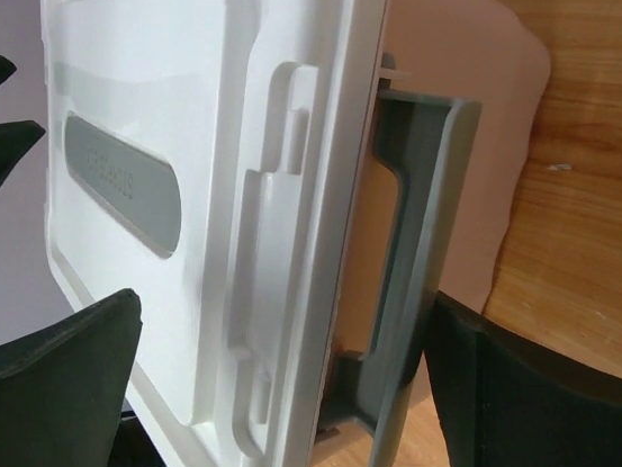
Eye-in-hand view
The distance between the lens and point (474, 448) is 0.104 m.
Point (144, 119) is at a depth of 0.183 m.
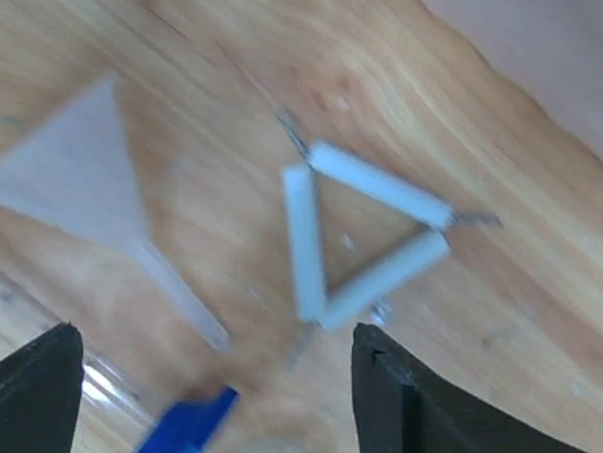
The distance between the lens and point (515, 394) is 0.263 m.
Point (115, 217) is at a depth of 0.249 m.
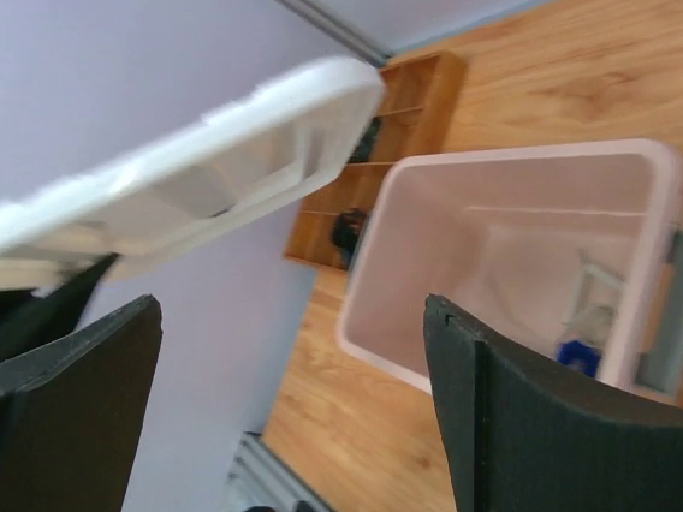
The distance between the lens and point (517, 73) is 0.668 m.
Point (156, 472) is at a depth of 0.828 m.
